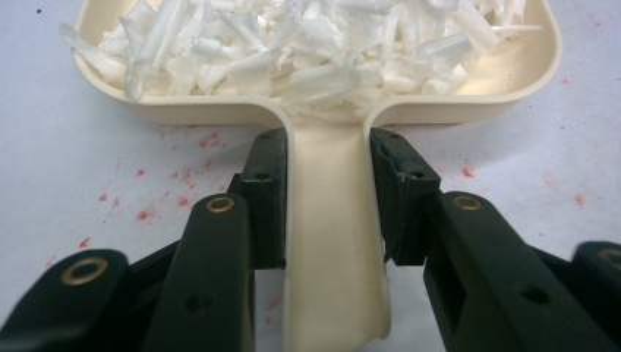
- What's the range from the camera to point column 218, row 264? Answer in meters.
= 0.055
- Tell me the distance from the viewpoint to point column 163, row 263. Answer in meters.
= 0.065
- Tell me the distance between point column 286, row 175 and the paper shreds @ column 293, row 44. Answer in meters.
= 0.044
- Estimate the depth separation of point column 28, row 145 relative to point column 339, row 150. Answer in meters.
= 0.024
- Work out how far the paper shreds @ column 293, row 44 is from the camera's viewpoint. Answer in meters.
= 0.101
- Find the depth of point column 343, row 276. Answer in meters.
= 0.090
